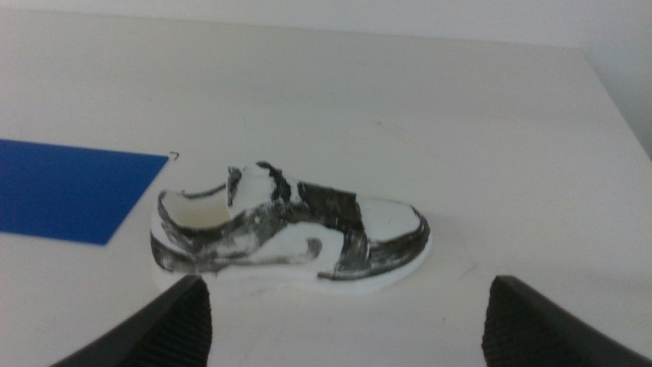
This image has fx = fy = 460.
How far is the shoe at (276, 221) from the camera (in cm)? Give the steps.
Actual size ≈ 16.5 cm
Opposite edges: (155, 211), (428, 234)
Apparent size = √((428 - 155)² + (234 - 211)²) = 274 px
Distance = focal length · actual size / apparent size = 460 · 16.5 / 274 = 27.7 cm
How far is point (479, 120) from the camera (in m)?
0.429
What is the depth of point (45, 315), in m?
0.263
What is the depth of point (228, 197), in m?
0.272
